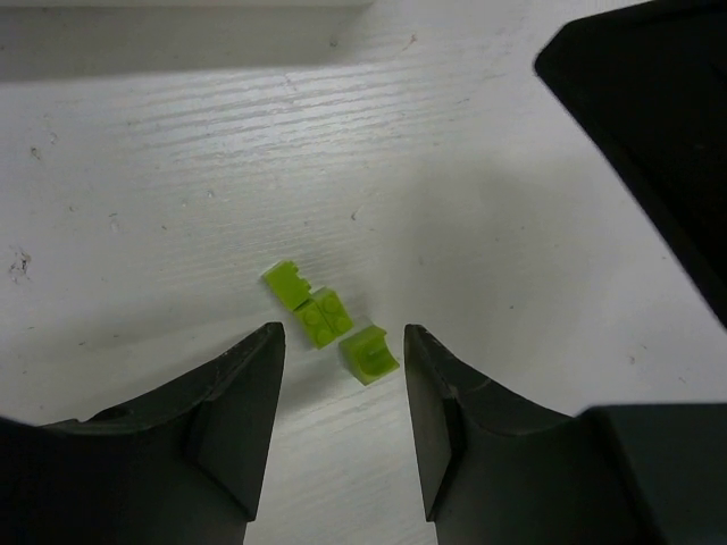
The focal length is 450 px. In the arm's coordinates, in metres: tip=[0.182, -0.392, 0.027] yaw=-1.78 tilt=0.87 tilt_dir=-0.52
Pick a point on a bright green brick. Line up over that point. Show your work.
Bright green brick: pixel (367, 354)
Going straight down, the gripper lands at: (340, 322)
Offset right in the image ≈ 0.011 m
Offset up in the image ≈ -0.013 m
Image right, in the arm's axes = (cos(yaw), sin(yaw)) = (cos(-1.78), sin(-1.78)) = (-0.208, -0.978)
Image up, in the arm's axes = (-sin(yaw), cos(yaw)) = (0.978, -0.208)
Move = offset right * image right + offset up * image up = 0.011 * (-0.208, -0.978) + (-0.013) * (0.978, -0.208) = (-0.015, -0.008) m
Goal = tip + move = (0.182, -0.392) + (-0.015, -0.008) = (0.167, -0.400) m
Distance to move = sqrt((-0.015)^2 + (-0.008)^2) = 0.017 m
Lined up before moving (within 0.02 m)? 0.017 < 0.02, so yes
